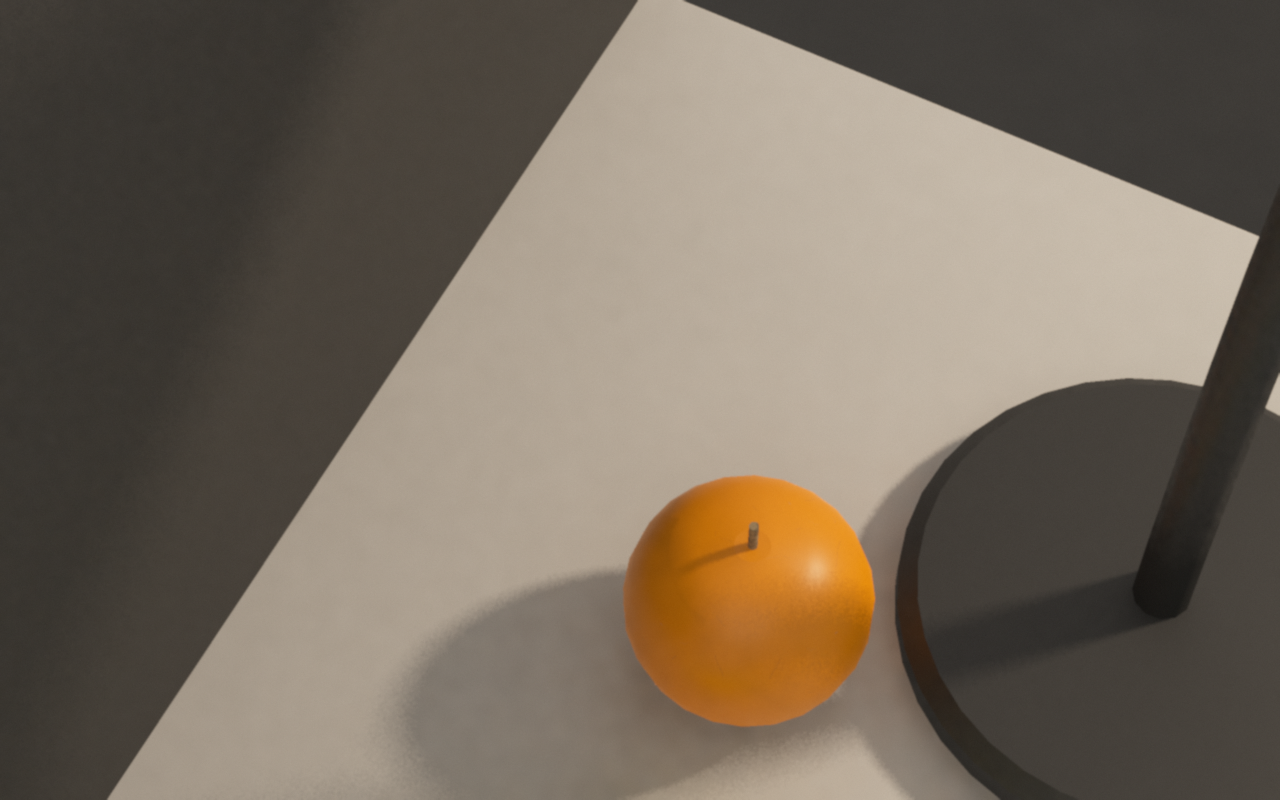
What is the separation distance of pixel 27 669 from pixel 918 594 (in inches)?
9.19

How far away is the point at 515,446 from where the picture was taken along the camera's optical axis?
79.3cm

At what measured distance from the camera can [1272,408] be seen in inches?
31.48

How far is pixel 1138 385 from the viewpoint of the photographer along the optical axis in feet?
2.567

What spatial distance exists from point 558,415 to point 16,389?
0.761ft

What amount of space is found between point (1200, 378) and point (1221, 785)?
133mm

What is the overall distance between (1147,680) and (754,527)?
0.117 m

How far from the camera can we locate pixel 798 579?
707mm

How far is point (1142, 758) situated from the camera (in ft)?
2.380

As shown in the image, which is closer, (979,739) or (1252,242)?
(979,739)

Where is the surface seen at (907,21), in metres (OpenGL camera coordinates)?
(0.168, 0.238, -1.796)

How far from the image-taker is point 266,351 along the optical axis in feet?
2.335

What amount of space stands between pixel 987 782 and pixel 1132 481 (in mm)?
94

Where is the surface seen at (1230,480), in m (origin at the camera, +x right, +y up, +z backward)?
(0.142, -0.019, -0.686)

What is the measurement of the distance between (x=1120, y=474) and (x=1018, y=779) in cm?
9.4

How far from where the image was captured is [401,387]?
80.3 centimetres

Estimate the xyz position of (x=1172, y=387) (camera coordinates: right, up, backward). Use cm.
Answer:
(14.6, 0.3, -78.2)

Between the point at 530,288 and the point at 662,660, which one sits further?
the point at 530,288

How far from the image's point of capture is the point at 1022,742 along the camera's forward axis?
2.387ft

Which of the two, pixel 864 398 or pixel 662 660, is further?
pixel 864 398

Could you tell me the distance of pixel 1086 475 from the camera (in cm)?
76.8
